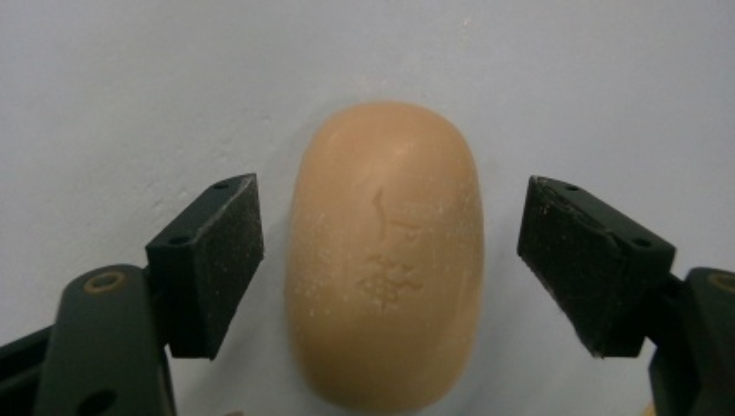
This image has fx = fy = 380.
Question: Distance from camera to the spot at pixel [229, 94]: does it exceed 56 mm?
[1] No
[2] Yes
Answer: 2

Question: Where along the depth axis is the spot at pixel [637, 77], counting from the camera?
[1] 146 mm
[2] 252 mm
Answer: 1

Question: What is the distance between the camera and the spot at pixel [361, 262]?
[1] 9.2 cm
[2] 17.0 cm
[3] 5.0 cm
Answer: 1

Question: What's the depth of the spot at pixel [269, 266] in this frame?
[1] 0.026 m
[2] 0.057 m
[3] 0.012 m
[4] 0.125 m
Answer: 4

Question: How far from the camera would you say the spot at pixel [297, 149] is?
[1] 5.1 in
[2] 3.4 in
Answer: 1

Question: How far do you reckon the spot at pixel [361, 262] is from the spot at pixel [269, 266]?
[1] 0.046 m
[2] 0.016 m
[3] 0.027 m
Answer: 1

